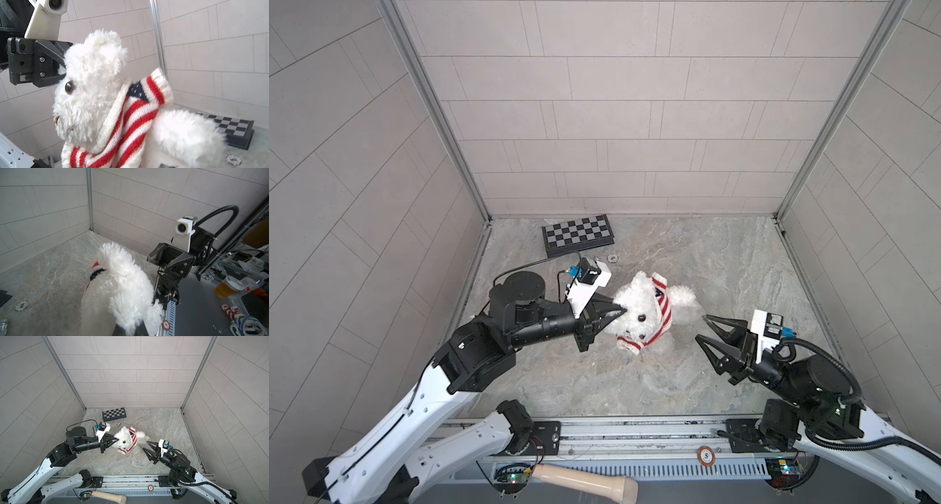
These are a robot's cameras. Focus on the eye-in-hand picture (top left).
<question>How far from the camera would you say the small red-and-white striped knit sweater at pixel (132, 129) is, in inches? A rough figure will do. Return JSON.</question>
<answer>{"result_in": 6}</answer>
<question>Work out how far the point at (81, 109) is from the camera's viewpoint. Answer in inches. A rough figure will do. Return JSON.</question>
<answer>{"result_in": 6}</answer>
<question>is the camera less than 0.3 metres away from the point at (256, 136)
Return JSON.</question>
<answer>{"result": false}</answer>
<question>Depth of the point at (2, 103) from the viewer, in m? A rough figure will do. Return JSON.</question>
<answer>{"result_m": 0.62}</answer>
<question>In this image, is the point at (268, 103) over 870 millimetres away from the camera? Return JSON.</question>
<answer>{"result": false}</answer>
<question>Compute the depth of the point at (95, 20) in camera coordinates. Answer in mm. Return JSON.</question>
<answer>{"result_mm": 791}</answer>
